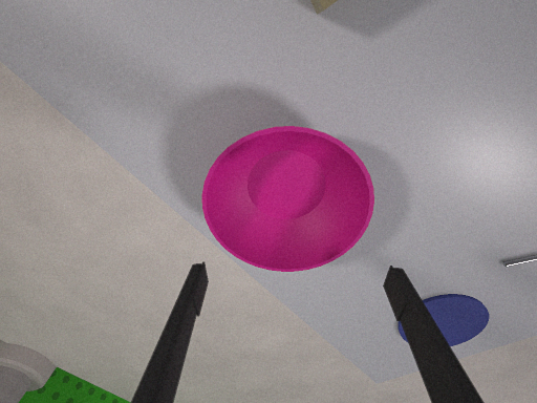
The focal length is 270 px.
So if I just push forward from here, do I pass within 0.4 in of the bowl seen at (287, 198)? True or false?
False

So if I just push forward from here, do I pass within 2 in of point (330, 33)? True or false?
False

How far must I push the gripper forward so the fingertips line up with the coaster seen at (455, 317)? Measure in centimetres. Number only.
8.9

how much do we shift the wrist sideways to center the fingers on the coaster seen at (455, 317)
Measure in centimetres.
right 18.6

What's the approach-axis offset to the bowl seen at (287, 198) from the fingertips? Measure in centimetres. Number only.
9.8

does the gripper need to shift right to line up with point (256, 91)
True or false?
False

